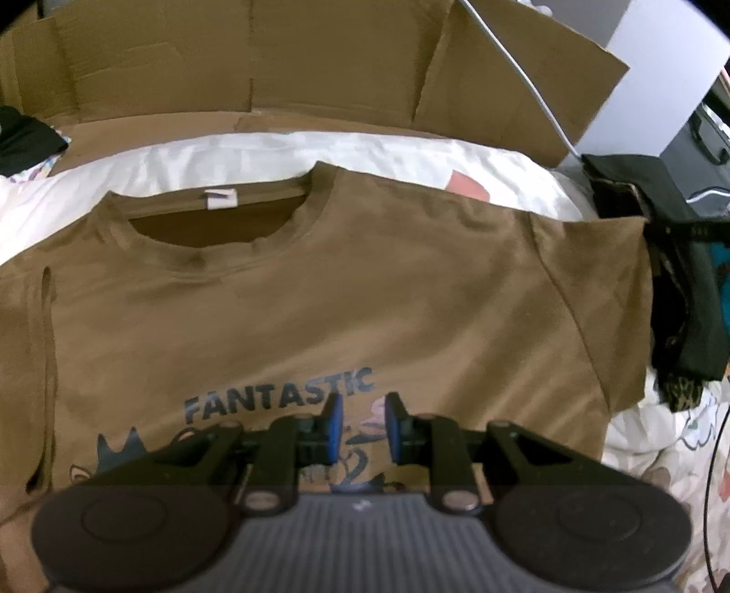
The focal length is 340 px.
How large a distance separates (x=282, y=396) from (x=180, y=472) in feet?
0.404

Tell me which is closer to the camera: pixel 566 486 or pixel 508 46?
pixel 566 486

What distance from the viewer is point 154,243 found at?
200 mm

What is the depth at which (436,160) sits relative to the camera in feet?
1.086

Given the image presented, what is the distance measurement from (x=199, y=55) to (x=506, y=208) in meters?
0.392

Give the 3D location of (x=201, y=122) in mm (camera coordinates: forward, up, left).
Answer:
(310, 221, 189)

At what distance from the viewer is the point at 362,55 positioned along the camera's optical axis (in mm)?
292

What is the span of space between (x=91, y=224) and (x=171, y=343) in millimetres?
145

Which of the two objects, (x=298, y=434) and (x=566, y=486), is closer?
(x=566, y=486)

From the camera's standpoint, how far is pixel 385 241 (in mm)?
251

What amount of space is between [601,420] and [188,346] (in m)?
0.305

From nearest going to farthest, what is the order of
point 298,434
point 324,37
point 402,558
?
point 402,558 < point 298,434 < point 324,37

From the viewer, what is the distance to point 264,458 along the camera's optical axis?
0.073 metres

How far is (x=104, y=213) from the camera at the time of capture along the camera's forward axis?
0.677 feet

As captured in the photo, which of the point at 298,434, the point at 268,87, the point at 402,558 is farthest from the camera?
the point at 268,87

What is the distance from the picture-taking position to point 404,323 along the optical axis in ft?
0.745

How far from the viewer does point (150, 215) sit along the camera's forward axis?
0.723ft

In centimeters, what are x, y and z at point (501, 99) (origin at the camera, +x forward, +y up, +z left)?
(32.0, 25.7, -16.1)

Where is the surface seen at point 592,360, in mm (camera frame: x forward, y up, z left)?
(241, -38, -193)

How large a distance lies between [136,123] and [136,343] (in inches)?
12.56

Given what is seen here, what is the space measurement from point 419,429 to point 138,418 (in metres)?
0.165

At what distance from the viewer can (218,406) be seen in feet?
0.570
